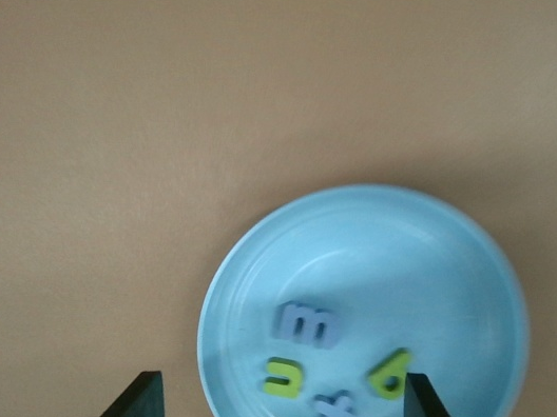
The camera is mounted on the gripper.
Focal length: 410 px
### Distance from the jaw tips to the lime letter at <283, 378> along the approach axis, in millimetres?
108

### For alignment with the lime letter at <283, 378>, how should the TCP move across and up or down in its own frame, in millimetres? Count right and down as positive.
(-7, 40)

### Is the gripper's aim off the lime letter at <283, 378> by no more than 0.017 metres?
No

